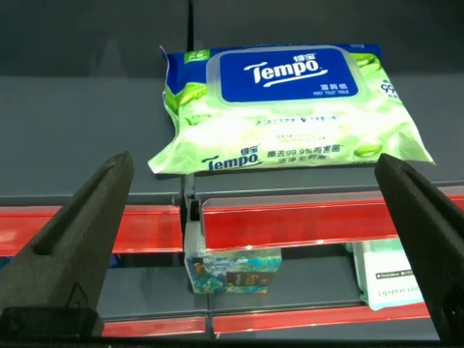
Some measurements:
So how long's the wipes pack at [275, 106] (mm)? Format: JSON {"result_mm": 166}
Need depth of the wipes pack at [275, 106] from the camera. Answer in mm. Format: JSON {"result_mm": 218}
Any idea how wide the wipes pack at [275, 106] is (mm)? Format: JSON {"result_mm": 99}
